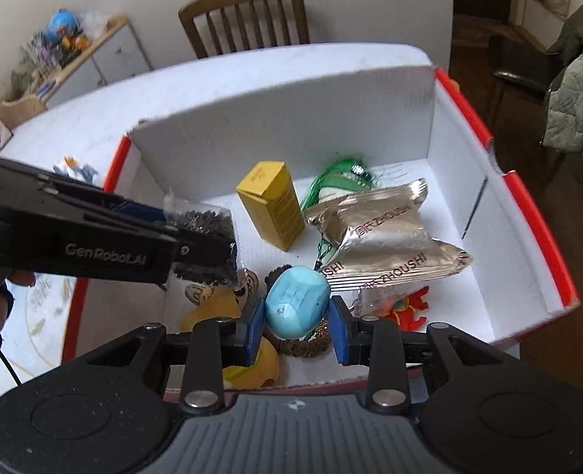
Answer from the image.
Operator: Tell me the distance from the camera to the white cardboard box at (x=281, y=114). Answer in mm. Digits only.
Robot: 255
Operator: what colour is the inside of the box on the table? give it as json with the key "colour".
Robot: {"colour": "white"}
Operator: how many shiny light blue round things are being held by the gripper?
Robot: there's one.
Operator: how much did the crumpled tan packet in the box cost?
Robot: i can't tell its price from the photo.
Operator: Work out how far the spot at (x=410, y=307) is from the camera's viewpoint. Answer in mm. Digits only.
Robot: 215
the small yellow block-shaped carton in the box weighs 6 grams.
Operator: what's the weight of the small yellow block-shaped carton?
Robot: 6 grams
